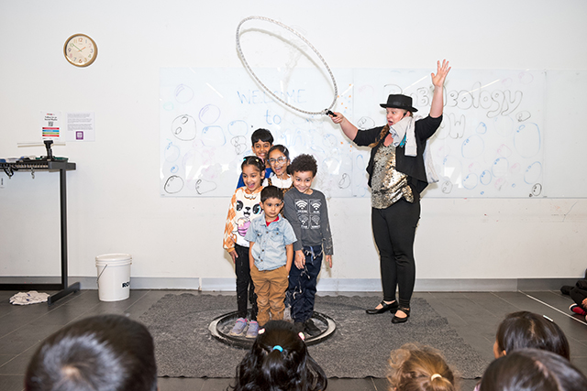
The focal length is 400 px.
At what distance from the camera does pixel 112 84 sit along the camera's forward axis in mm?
3615

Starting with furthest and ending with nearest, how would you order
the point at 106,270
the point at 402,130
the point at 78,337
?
the point at 106,270, the point at 402,130, the point at 78,337

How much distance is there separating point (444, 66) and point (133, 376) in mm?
2624

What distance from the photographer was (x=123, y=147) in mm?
3635

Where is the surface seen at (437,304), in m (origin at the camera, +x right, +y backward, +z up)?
(1.17, -3.26, -0.89)

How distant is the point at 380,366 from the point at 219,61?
280 centimetres

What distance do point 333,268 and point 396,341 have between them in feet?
4.15

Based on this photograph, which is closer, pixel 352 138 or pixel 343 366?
pixel 343 366

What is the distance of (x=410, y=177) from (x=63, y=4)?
132 inches

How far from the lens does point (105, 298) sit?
3332mm

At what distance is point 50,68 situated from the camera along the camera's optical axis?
361 cm

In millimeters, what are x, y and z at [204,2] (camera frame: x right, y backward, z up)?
(-791, -3551, 1712)

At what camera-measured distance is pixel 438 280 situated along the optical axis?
145 inches

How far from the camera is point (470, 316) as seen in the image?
2969mm

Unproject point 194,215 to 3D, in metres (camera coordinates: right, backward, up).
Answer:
(-0.90, -3.66, -0.18)

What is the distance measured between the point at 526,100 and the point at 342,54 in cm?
172

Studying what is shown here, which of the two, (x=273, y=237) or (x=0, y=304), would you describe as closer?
(x=273, y=237)

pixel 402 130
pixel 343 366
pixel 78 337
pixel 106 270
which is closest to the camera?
pixel 78 337

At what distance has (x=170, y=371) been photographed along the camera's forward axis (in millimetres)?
2061

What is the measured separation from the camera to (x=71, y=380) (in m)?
0.54

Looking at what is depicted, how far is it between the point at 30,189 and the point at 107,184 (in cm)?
71

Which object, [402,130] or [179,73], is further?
[179,73]

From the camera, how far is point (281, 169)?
2.59 metres
